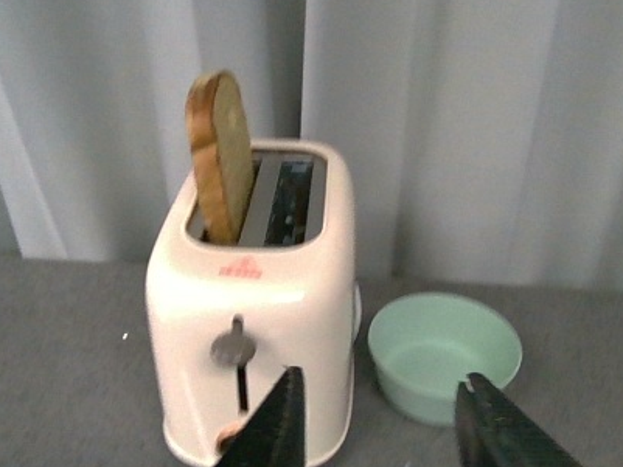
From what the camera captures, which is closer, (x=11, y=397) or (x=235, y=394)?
(x=235, y=394)

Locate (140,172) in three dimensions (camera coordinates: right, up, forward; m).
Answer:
(-0.171, 0.060, 0.627)

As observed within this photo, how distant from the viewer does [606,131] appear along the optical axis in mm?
543

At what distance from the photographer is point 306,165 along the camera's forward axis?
19.55 inches

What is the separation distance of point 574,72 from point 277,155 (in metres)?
0.254

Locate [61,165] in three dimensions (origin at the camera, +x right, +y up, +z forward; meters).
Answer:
(-0.235, 0.064, 0.589)

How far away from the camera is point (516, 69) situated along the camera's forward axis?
0.503 metres

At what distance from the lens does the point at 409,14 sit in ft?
1.675

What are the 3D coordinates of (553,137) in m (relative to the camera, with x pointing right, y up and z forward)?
(0.212, 0.084, 0.540)

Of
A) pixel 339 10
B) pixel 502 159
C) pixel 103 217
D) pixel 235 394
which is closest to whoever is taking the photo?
pixel 235 394

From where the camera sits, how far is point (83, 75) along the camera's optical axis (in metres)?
0.565

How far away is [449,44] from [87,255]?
0.416 metres

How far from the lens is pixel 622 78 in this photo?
51.7 cm

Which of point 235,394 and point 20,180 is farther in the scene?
point 20,180

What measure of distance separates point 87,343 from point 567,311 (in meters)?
0.454

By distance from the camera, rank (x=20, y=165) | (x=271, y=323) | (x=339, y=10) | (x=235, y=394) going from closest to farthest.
(x=271, y=323) → (x=235, y=394) → (x=339, y=10) → (x=20, y=165)

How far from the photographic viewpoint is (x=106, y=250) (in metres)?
0.656

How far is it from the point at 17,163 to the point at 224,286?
1.128 ft

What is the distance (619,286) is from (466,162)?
0.738 ft

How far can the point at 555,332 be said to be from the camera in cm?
57.1

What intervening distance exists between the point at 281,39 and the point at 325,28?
4.9cm

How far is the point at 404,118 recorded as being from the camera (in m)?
0.564

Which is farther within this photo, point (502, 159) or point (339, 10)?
point (502, 159)
